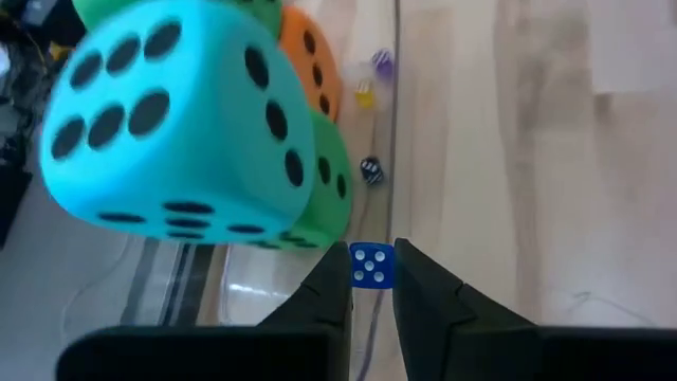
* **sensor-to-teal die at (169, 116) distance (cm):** 9.8
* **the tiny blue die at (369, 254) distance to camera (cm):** 10.2
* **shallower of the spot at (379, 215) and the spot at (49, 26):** spot at (379, 215)
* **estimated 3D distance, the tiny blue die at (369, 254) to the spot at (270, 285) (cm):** 17.3
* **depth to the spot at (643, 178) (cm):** 19.0
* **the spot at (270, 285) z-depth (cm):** 25.6
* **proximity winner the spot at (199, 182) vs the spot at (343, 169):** spot at (199, 182)
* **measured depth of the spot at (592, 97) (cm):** 21.4
